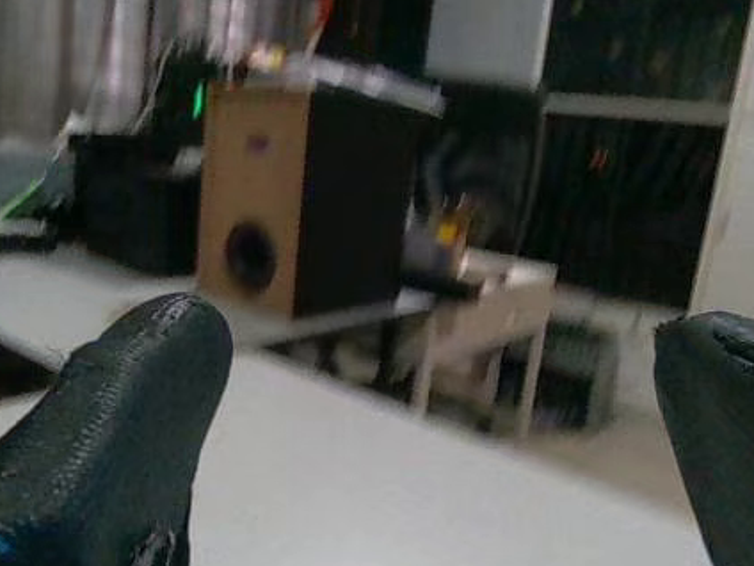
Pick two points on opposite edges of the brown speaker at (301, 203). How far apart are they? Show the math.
True span ≈ 31.8 cm
Edge pixels: (281, 312), (323, 90)
Apparent span = sqrt((323 - 281)^2 + (312 - 90)^2) = 226 px
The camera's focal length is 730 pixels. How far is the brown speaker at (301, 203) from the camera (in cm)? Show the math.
Depth = focal length * true span / apparent span = 730 * 31.8 / 226 = 102.7 cm
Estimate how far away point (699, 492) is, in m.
0.09
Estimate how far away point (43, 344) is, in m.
0.85
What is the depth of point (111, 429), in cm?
6.7
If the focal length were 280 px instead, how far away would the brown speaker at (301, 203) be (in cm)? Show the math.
Depth = focal length * true span / apparent span = 280 * 31.8 / 226 = 39.4 cm
